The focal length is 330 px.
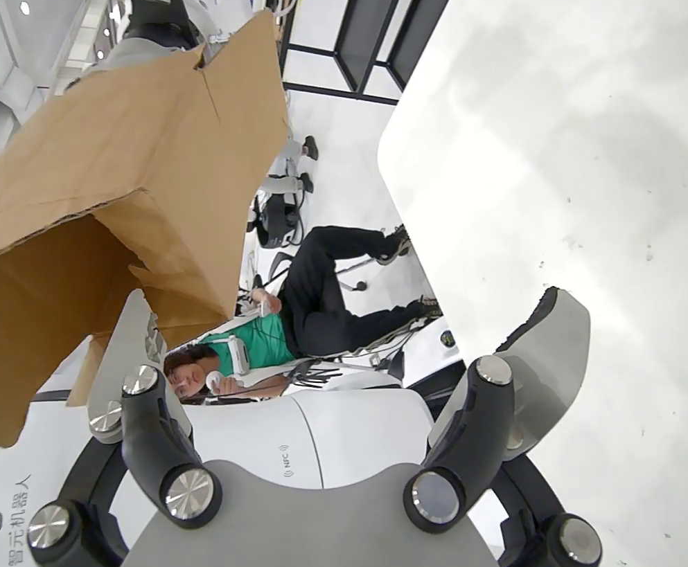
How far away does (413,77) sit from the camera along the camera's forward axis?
0.487 meters

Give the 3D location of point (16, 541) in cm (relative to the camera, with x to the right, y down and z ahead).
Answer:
(-30.1, 24.0, 27.3)

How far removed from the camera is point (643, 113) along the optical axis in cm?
24.0

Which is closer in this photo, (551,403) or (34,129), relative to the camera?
(551,403)

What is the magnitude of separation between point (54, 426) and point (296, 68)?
2652 mm

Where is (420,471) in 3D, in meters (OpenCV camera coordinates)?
(0.014, 0.035, 0.064)

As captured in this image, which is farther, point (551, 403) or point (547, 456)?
point (547, 456)

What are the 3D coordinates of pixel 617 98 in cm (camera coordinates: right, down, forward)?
(22.5, -15.1, 25.4)

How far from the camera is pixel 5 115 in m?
3.492

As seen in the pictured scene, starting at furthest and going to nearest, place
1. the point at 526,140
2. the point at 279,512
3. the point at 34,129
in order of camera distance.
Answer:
the point at 526,140 > the point at 34,129 > the point at 279,512

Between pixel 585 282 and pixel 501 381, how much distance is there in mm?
293

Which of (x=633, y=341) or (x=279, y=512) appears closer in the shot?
(x=279, y=512)

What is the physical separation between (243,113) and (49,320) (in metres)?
0.135

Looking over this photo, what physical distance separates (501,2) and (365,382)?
0.548 metres

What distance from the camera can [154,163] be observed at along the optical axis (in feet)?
0.331

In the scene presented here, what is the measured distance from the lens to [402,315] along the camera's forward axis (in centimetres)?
130.9

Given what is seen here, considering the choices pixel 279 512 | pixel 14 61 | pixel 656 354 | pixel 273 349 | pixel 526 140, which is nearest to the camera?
pixel 279 512

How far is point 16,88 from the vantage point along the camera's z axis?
138.05 inches

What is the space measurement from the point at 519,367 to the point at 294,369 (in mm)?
1310

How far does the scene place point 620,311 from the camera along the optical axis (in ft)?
0.906

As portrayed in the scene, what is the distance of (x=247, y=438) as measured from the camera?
429 mm

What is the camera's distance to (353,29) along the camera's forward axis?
1071mm

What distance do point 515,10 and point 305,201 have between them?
2.659 meters
